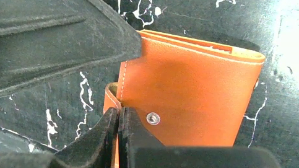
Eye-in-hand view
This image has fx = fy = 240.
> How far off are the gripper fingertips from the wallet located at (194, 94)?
That's about 1.8 inches.
